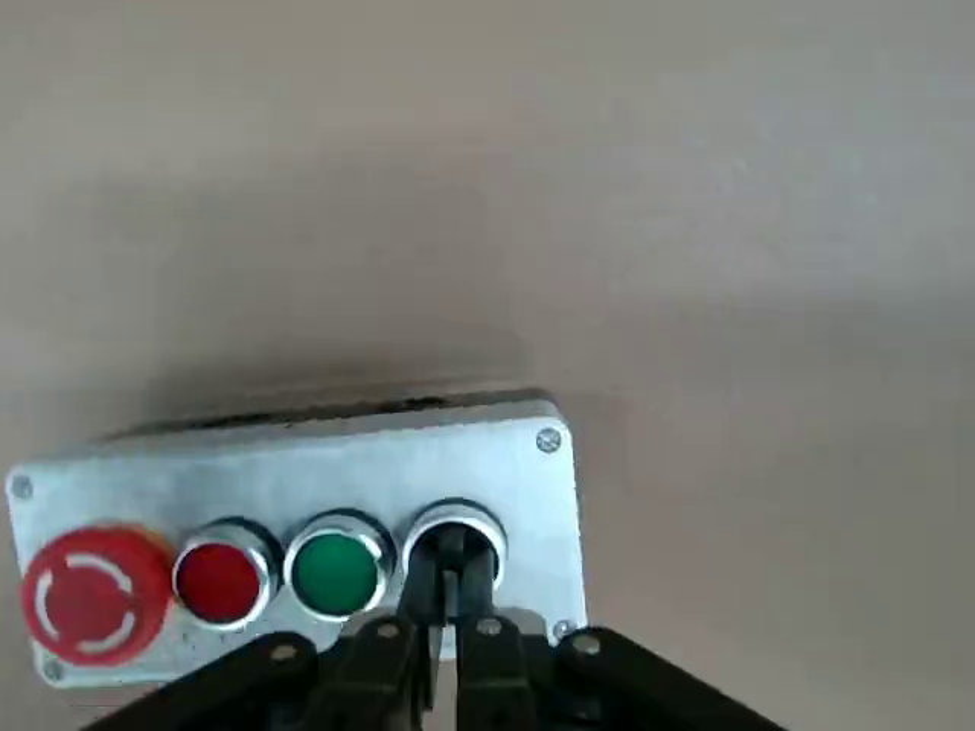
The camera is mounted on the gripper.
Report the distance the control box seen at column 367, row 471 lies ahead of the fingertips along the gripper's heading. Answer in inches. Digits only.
0.6
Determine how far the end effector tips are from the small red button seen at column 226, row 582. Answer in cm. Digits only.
6.5
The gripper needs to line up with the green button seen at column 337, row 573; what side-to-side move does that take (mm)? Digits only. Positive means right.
-33
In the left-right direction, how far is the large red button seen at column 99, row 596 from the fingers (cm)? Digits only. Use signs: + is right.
-9.5
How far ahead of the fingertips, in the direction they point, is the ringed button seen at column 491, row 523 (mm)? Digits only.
7
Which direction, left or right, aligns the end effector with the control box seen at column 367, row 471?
left
